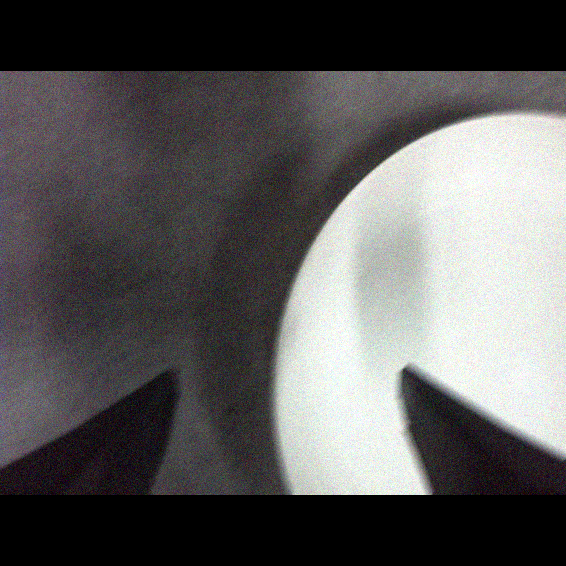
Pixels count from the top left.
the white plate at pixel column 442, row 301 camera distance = 0.18m
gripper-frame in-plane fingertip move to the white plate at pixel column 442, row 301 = 0.07m to the right, then 0.00m up
